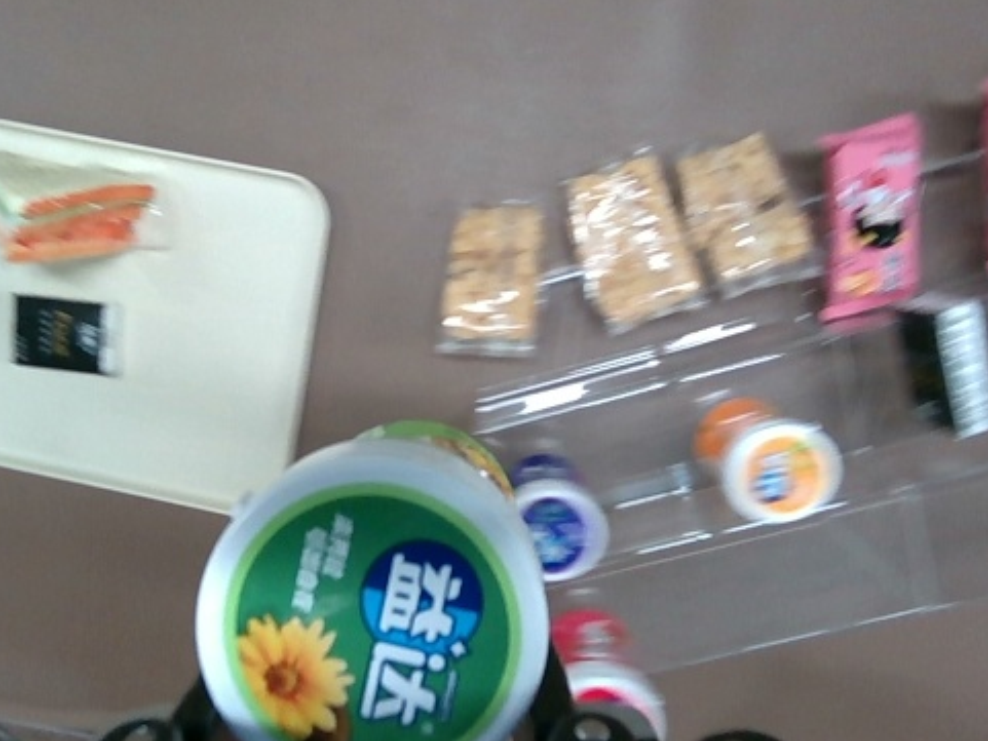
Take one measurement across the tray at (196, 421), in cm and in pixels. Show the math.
Actual size ≈ 26.6 cm
Edge pixels: (34, 470), (96, 140)
Size in pixels = √((96 - 34)² + (470 - 140)²) = 336 px
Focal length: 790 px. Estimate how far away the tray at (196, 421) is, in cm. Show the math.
Depth = focal length × actual size / size in pixels = 790 × 26.6 / 336 = 62.5 cm
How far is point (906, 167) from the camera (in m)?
0.489
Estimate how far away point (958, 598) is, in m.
0.596
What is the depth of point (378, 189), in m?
0.580
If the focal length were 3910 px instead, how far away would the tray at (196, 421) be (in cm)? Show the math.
Depth = focal length × actual size / size in pixels = 3910 × 26.6 / 336 = 309.5 cm
